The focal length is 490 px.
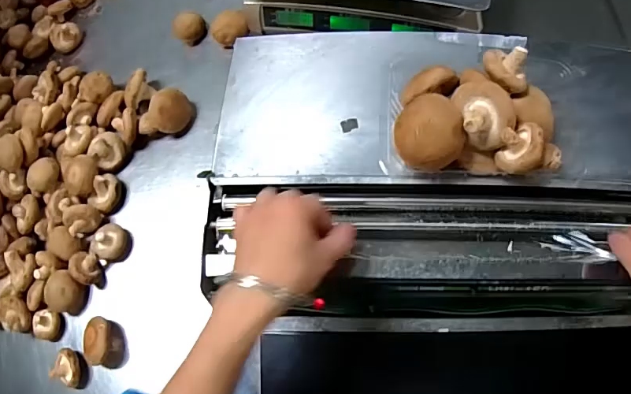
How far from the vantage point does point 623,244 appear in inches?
13.34

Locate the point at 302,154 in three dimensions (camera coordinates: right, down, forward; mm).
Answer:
(-12, -39, 448)

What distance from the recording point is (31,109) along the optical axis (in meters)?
0.659

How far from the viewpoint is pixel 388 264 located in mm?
401

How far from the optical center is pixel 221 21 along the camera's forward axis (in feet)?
2.257

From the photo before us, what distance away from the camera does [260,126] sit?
18.24 inches

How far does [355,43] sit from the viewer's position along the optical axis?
48.2 centimetres

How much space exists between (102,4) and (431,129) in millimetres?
756

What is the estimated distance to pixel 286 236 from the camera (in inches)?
12.76

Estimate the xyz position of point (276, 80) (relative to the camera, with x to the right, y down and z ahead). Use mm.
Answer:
(-41, -117, 476)

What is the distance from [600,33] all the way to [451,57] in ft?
1.170

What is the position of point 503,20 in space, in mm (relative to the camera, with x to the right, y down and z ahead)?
(267, -271, 651)

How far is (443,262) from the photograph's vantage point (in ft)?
1.296

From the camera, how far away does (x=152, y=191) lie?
0.647 metres
